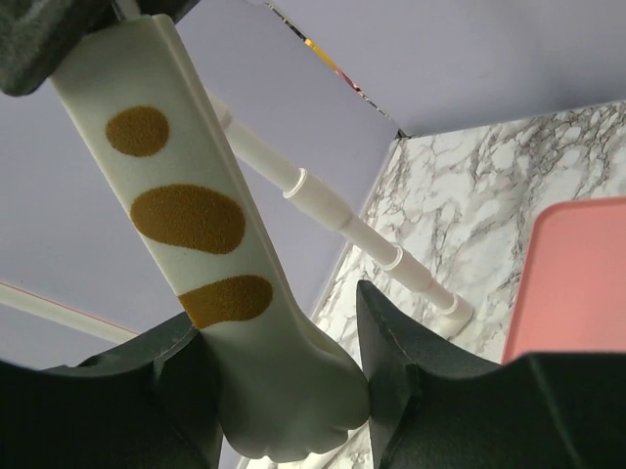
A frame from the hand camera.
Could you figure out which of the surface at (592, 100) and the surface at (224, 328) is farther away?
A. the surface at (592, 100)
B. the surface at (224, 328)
A.
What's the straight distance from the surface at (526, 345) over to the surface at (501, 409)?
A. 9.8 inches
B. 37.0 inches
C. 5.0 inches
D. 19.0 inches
D.
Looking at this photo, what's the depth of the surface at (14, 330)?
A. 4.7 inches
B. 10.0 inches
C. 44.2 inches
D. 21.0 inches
D.
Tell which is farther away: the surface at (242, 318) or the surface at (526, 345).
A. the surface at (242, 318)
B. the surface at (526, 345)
B.
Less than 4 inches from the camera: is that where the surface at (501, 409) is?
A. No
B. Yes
B.
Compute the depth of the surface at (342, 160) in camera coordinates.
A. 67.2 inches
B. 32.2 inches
B.
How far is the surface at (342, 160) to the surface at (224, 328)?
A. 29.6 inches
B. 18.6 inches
A.
